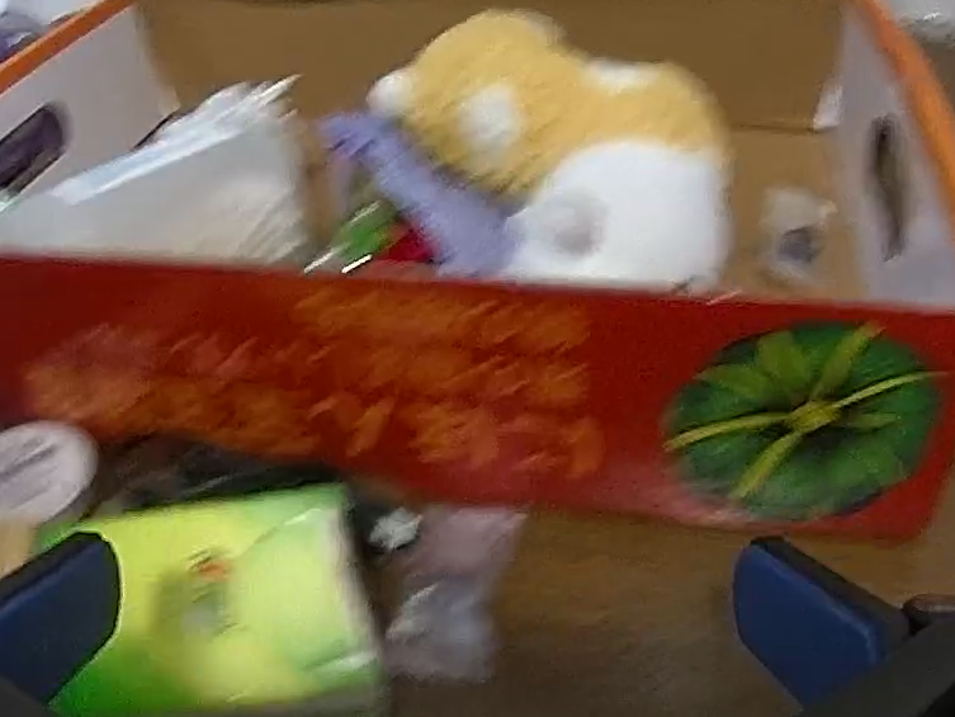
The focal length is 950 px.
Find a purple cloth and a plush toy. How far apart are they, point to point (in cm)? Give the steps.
Purple cloth: at (458, 221), depth ≈ 26.3 cm
Plush toy: at (613, 157), depth ≈ 25.8 cm
Offset in the image plane ≈ 4.7 cm
Depth offset = 26.3 − 25.8 = 0.5 cm
Distance = √(offset in the image plane² + depth offset²) = √(4.7² + 0.5²) = 4.7 cm
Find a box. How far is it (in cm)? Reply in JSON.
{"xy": [823, 410], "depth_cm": 18.5}
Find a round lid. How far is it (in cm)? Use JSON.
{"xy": [28, 472], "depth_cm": 24.1}
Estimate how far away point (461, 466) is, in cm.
22.3
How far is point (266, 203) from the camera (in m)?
0.269
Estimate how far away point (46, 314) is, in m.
0.226
